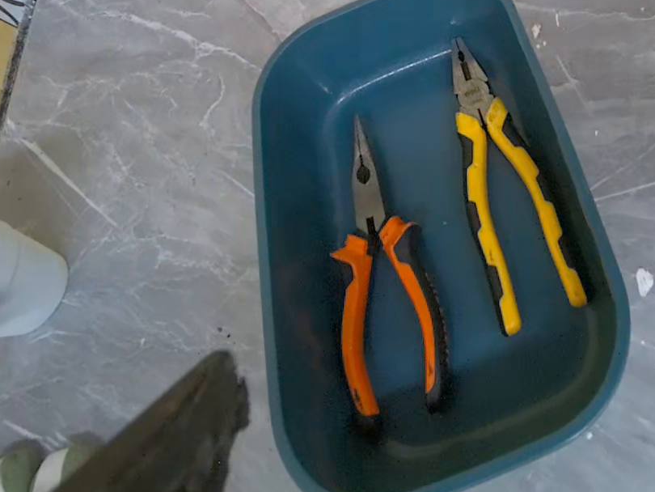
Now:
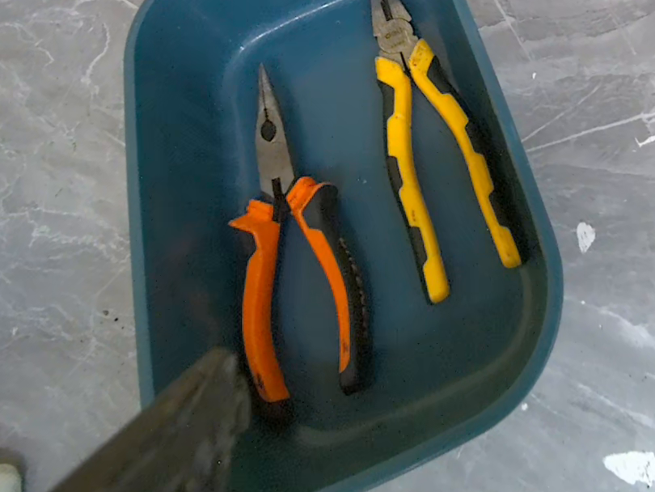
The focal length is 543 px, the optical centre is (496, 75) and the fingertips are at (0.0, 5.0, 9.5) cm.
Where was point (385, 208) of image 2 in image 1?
[465, 247]
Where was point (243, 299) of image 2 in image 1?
[342, 323]
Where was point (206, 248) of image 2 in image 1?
[310, 276]
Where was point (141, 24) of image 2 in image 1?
[265, 80]
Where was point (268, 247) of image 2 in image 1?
[362, 277]
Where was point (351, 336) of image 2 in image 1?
[435, 361]
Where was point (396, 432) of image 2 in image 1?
[473, 450]
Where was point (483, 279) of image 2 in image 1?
[553, 316]
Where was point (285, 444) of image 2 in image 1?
[375, 454]
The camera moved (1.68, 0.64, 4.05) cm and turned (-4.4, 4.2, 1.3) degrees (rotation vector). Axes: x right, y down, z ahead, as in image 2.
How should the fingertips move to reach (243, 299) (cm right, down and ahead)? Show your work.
In image 1: (342, 323)
Lens distortion: small
With the camera's turn undone = (342, 323) rotated by (4.4, -4.2, -1.3) degrees = (309, 283)
Shift in x = 309 - 243 = 66 px
Pixels from centre = 309 - 496 = -187 px
Depth = (focal length * move right - pixels from centre * move ahead) / shift = (543 * 1.68 - (-187) * 4.05) / 66 = (912.24 - (-757.35)) / 66 = 1669.59 / 66 = 25.3 cm
Right of the camera: about -11.8 cm
Down from the camera: about 9.8 cm
Offset = (right, down, depth) - fingertips = (-11.8, 9.8, 25.3) - (0.0, 5.0, 9.5) = (-11.8, 4.8, 15.8) cm
Would closing now pinch that exact spot? no
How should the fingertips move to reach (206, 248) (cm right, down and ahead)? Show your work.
In image 1: (310, 276)
Lens distortion: small
With the camera's turn undone = (310, 276) rotated by (4.4, -4.2, -1.3) degrees = (274, 239)
Shift in x = 274 - 206 = 68 px
Pixels from centre = 274 - 496 = -222 px
Depth = (focal length * move right - pixels from centre * move ahead) / shift = (543 * 1.68 - (-222) * 4.05) / 68 = (912.24 - (-899.1)) / 68 = 1811.34 / 68 = 26.6 cm
Right of the camera: about -14.3 cm
Down from the camera: about 8.0 cm
Offset = (right, down, depth) - fingertips = (-14.3, 8.0, 26.6) - (0.0, 5.0, 9.5) = (-14.3, 3.0, 17.1) cm
Would closing now pinch that exact spot? no
